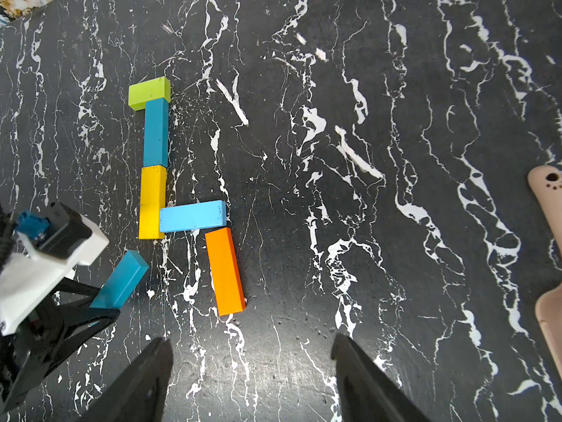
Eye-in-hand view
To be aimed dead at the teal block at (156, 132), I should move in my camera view up.
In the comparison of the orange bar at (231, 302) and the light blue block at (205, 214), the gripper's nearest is the orange bar.
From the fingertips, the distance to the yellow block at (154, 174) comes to 10.8 inches.
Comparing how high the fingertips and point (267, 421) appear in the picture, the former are higher.
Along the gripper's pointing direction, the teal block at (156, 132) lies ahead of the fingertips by 10.5 inches.
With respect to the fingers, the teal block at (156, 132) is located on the left.
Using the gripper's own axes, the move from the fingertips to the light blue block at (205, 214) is 2.4 inches to the left, 1.6 inches down and 7.5 inches forward.
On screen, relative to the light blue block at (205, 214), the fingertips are lower.
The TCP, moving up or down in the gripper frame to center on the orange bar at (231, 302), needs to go 4.4 inches down.
